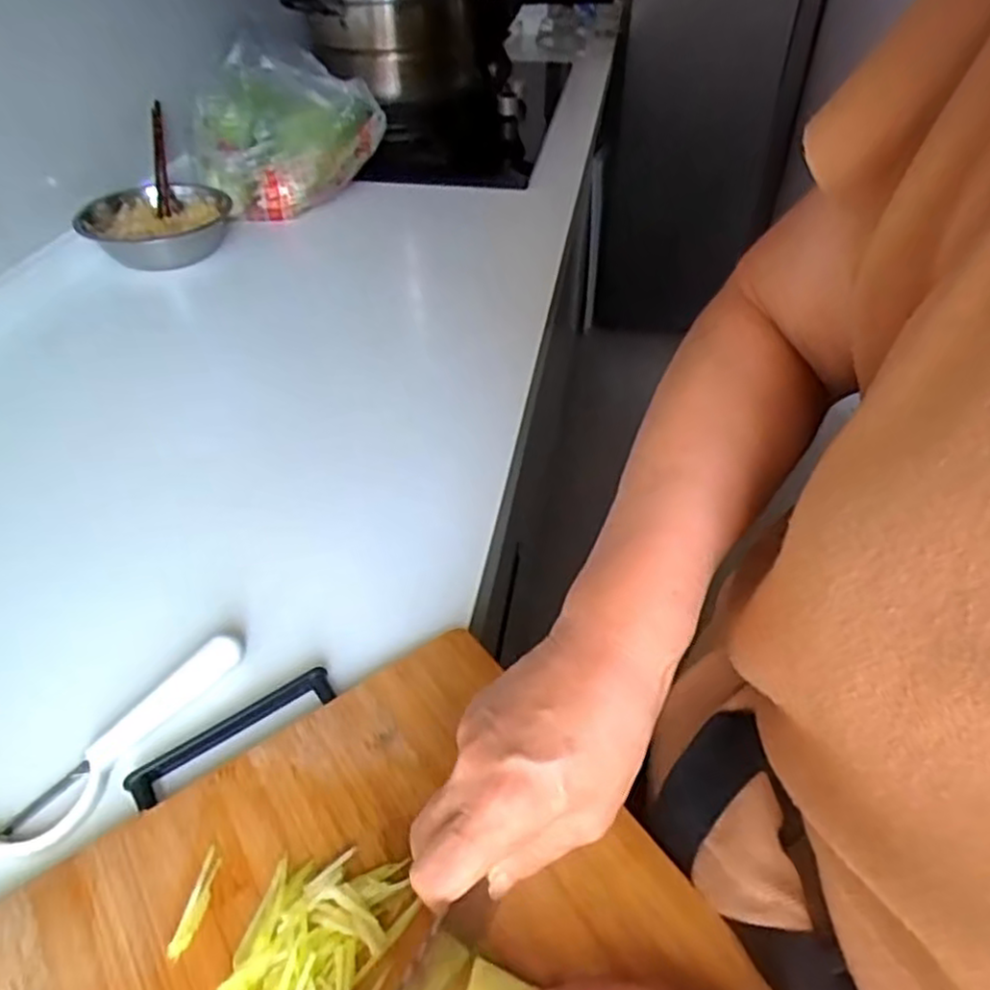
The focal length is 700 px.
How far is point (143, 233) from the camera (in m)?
0.877
